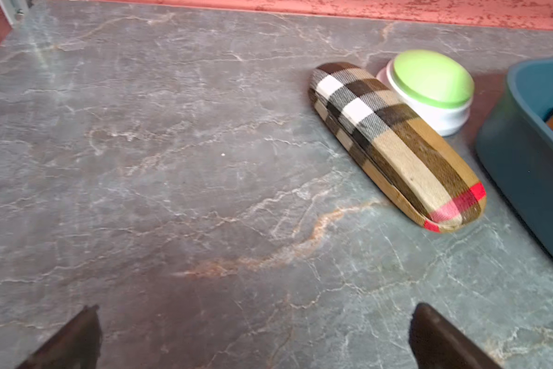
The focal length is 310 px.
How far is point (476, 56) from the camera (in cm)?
36.4
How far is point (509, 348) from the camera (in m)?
0.179
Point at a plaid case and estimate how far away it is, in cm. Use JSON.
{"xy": [406, 158], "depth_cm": 21.6}
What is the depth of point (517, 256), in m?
0.214
